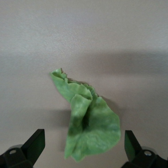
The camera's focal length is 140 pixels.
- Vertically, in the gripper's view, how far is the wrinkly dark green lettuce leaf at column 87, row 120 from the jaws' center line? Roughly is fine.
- Shift 1 cm up to line up.
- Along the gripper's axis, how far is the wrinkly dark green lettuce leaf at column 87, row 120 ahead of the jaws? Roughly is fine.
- Roughly 3 cm.
